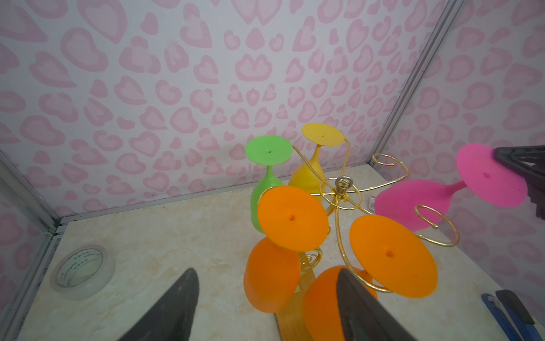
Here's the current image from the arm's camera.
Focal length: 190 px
Which sits closer to the camera, point (421, 318) or point (269, 170), in this frame? -> point (269, 170)
Which sits closer to the camera, point (160, 75) or point (368, 320), in this frame? -> point (368, 320)
Which sits closer to the camera, point (301, 71) or point (351, 139), in this frame? -> point (301, 71)
